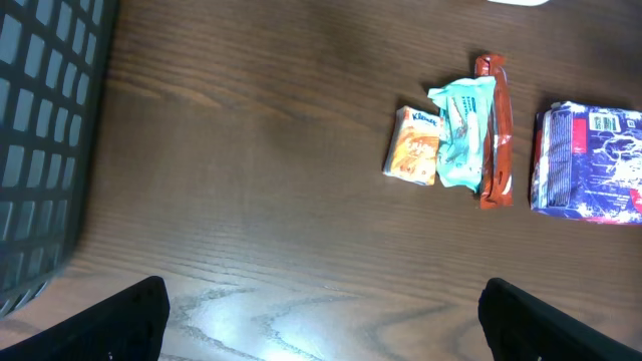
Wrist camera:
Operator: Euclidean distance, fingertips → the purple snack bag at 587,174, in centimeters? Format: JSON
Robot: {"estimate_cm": 36.7}
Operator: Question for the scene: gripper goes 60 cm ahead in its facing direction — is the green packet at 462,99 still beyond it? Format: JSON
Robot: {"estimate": false}
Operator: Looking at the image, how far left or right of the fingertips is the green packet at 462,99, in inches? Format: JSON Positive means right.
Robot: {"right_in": 5.7}
